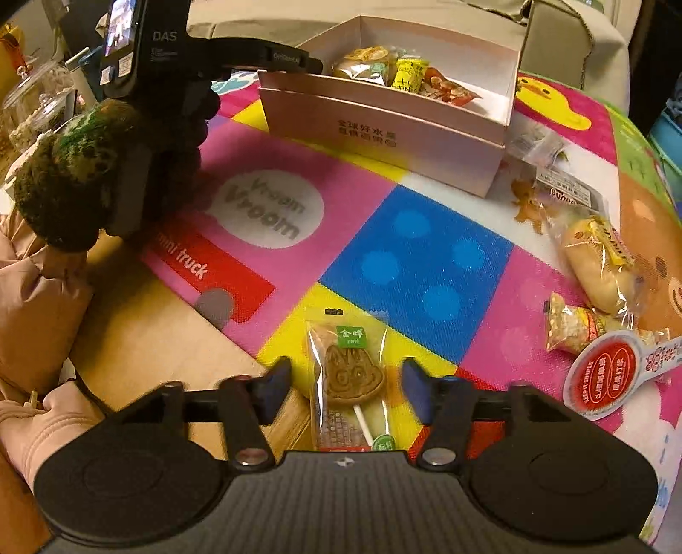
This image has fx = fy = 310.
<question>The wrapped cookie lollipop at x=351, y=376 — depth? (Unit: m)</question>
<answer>Close to 0.160 meters.</answer>
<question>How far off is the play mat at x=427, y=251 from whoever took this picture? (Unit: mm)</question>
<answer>203 millimeters from the camera.</answer>
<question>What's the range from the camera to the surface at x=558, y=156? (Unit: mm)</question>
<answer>Estimated at 256 millimeters.</answer>
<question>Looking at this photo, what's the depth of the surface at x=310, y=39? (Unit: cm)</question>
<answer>Maybe 24.4 centimeters.</answer>
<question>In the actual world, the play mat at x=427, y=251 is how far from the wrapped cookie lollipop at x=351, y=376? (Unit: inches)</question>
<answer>I get 3.8 inches.</answer>
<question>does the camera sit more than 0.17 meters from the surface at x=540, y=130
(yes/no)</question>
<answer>Yes.</answer>
